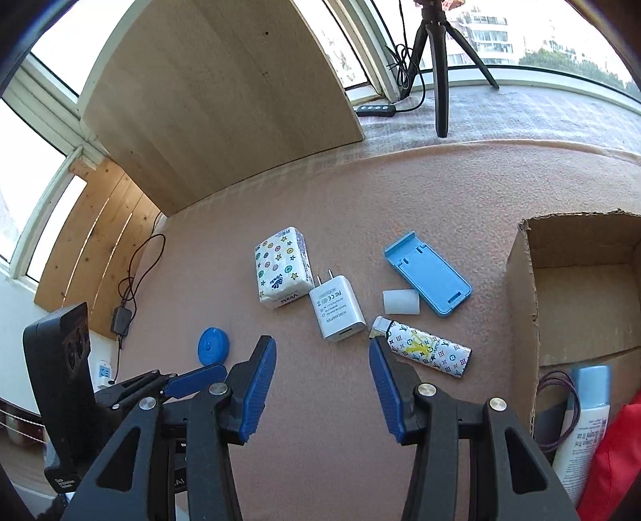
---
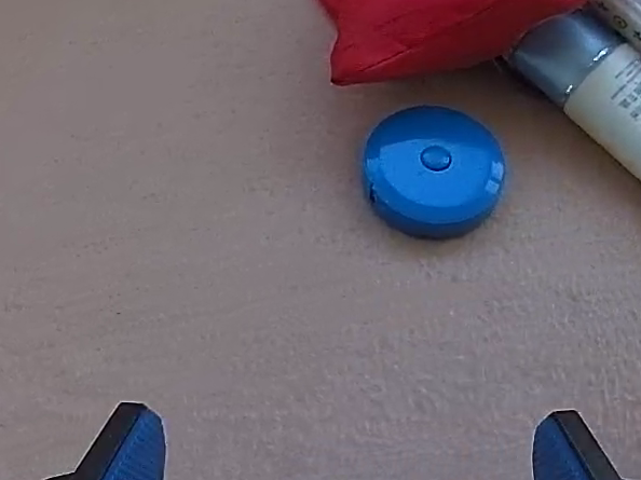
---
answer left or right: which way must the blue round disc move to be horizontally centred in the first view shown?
right
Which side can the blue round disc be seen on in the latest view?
right
